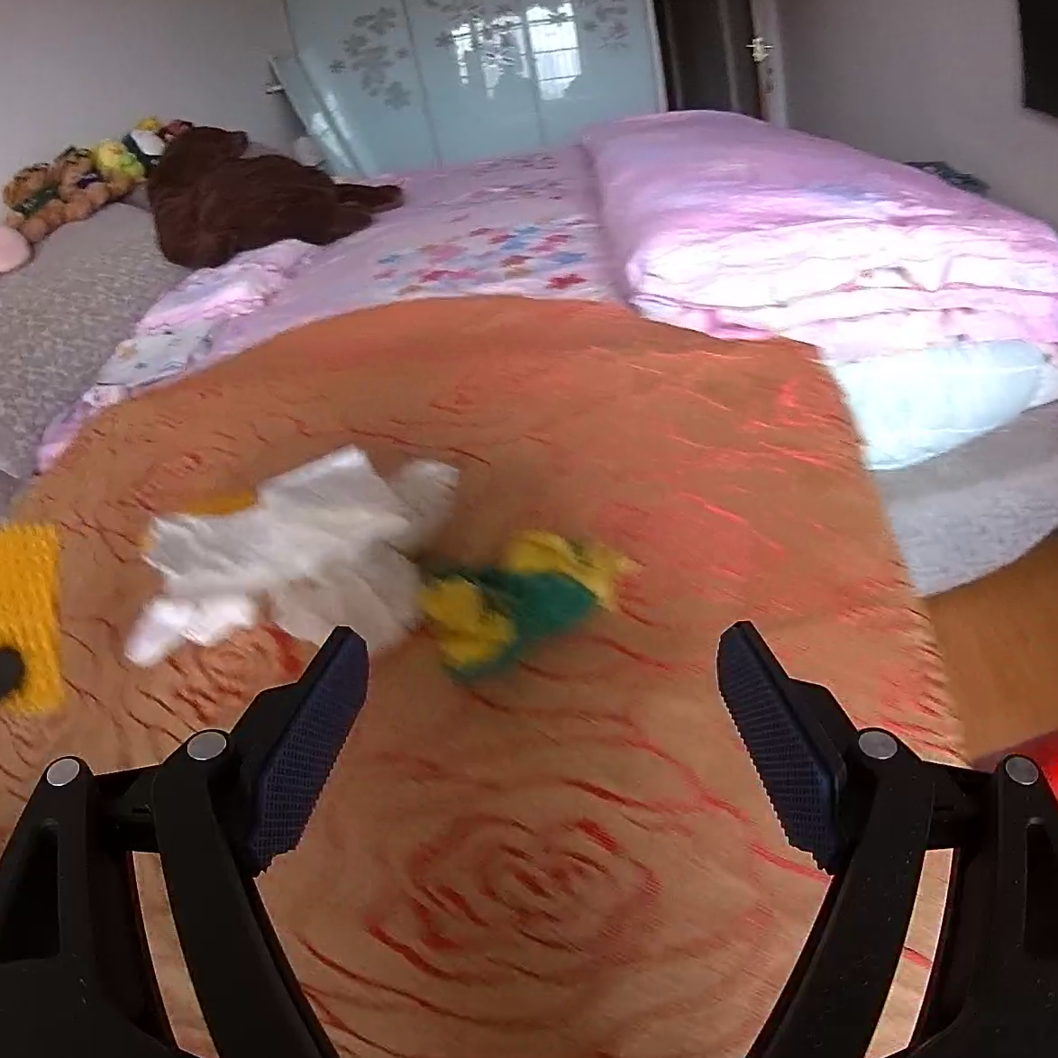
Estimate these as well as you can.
* **yellow-green wrapper (x, y):** (522, 605)
